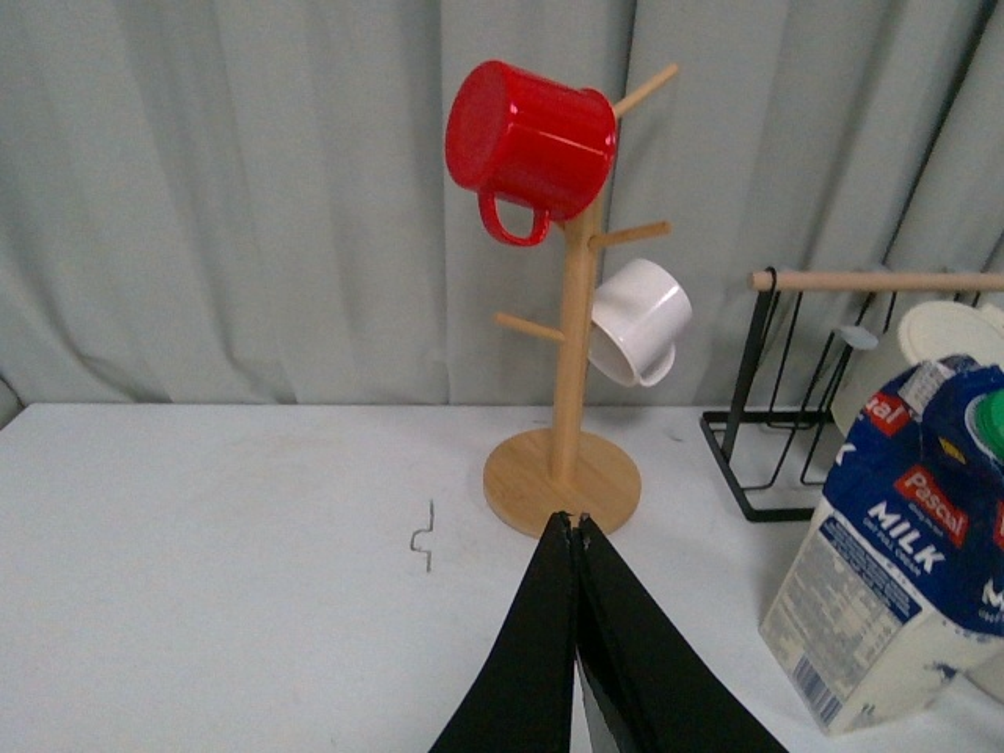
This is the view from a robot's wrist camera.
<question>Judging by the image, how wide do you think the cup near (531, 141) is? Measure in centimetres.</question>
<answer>9.3 cm</answer>
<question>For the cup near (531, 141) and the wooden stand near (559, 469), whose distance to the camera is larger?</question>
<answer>the wooden stand</answer>
